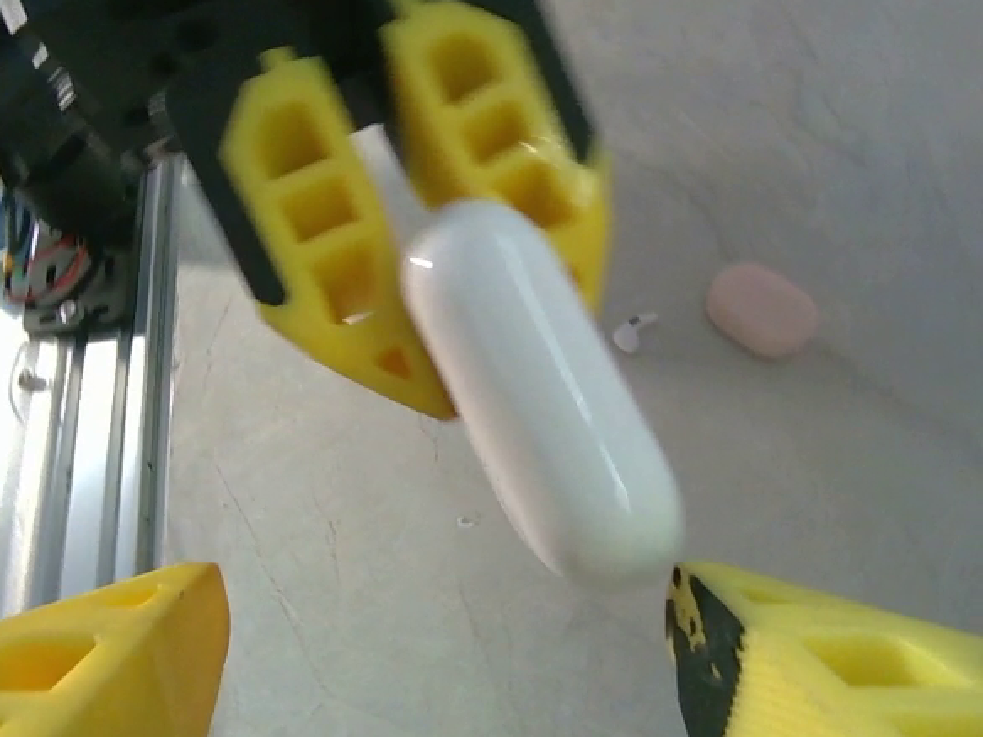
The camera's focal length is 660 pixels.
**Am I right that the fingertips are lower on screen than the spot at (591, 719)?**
Nope.

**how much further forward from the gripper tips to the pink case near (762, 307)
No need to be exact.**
11 inches or so.

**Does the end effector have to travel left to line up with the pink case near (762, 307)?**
nope

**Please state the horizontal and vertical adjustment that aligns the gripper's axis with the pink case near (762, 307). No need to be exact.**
Shift 7 inches to the right and 3 inches down.

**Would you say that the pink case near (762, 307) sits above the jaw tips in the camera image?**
Yep.

